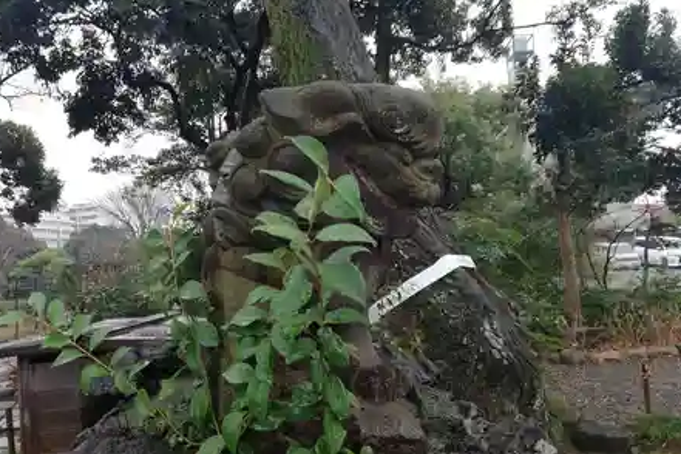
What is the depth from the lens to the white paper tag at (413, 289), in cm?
146.3
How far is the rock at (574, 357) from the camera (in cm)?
641.2
